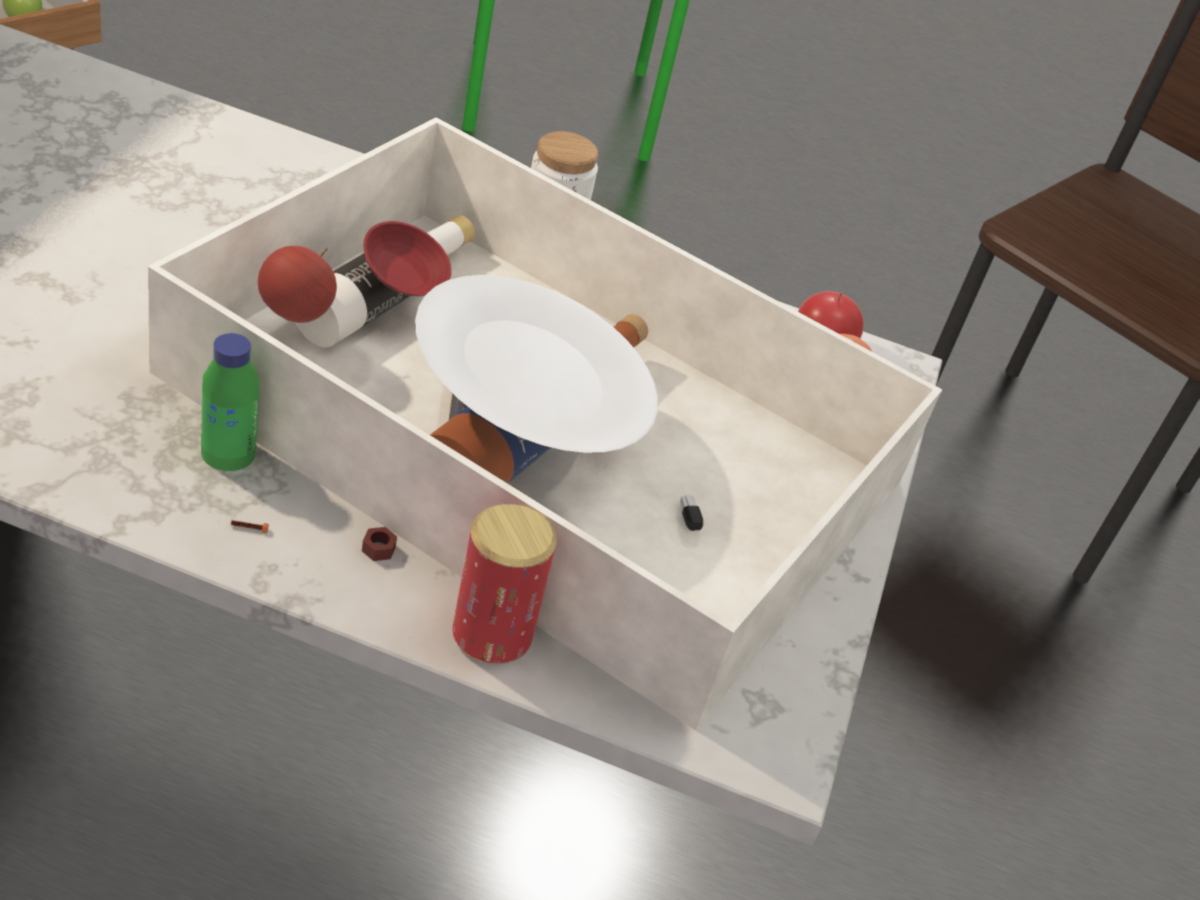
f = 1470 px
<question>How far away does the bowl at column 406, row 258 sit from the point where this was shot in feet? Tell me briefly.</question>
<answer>Looks like 4.8 feet.</answer>
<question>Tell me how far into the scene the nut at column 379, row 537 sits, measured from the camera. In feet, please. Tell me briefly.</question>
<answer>4.1 feet.</answer>
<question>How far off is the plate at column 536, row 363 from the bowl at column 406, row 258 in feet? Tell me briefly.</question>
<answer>0.7 feet</answer>
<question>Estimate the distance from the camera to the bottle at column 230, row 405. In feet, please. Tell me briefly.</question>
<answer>4.0 feet, roughly.</answer>
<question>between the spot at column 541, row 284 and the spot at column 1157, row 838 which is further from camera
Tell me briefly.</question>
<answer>I think the spot at column 1157, row 838.</answer>
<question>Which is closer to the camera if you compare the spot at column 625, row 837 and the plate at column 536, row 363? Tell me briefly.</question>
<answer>The plate at column 536, row 363, I think.</answer>
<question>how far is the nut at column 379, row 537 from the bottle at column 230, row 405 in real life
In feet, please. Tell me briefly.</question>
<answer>It comes to 0.5 feet.</answer>
